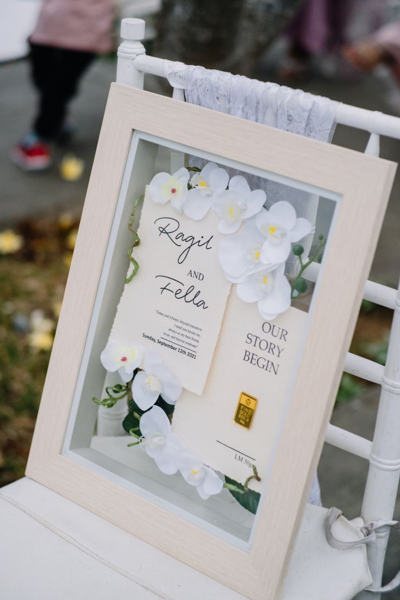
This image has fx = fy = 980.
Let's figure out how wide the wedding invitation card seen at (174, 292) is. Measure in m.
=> The true width of the wedding invitation card seen at (174, 292) is 0.14 m.
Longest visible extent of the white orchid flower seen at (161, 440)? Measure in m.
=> End to end, the white orchid flower seen at (161, 440) spans about 0.09 m.
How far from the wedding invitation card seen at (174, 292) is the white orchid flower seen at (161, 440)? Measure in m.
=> The straight-line distance between the white orchid flower seen at (161, 440) and the wedding invitation card seen at (174, 292) is 0.19 m.
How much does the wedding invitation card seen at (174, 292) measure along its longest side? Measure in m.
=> Tip to tip, the wedding invitation card seen at (174, 292) measures about 0.24 m.
